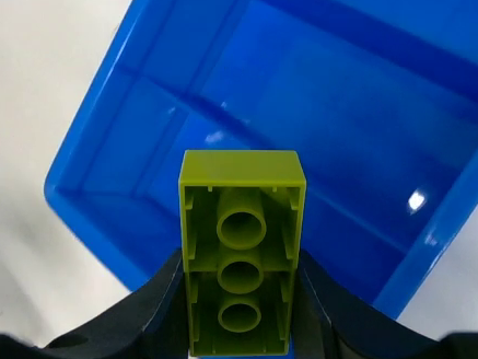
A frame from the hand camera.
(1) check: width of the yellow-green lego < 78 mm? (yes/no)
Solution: Yes.
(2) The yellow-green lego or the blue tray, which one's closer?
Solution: The yellow-green lego.
